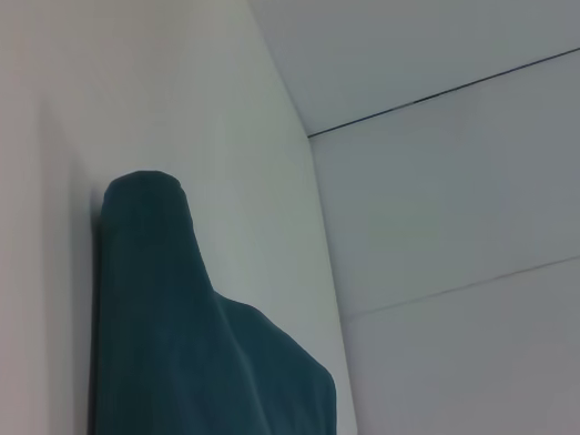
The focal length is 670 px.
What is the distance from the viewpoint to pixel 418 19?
1.031 meters

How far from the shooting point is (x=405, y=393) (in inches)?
35.73

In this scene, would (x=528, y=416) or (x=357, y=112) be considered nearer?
(x=528, y=416)

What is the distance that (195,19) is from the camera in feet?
2.205

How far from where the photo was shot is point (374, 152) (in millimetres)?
1138

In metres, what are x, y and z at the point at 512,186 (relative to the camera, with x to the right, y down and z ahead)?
(0.328, -0.045, 1.002)

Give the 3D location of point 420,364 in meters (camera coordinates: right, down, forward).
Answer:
(0.178, 0.201, 0.918)

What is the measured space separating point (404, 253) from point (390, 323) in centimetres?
11.3

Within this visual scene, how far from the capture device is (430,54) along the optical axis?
108.3cm

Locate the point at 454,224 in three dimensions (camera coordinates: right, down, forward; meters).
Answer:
(0.244, 0.011, 1.006)

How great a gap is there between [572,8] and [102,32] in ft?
2.738

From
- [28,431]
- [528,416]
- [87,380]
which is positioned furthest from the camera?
[528,416]

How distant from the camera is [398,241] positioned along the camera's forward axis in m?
1.031

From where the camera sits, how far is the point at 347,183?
1.128 m

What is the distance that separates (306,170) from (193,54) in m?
0.480

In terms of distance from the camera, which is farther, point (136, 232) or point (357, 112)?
point (357, 112)

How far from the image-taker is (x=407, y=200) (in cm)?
106.4

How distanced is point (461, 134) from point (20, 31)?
0.860 m

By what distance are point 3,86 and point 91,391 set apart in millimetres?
140

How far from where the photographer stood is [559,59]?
1.097 meters

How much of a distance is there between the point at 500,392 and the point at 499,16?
558 millimetres

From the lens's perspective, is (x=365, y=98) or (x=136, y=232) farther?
(x=365, y=98)

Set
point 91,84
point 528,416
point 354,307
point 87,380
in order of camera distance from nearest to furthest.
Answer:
point 87,380, point 91,84, point 528,416, point 354,307
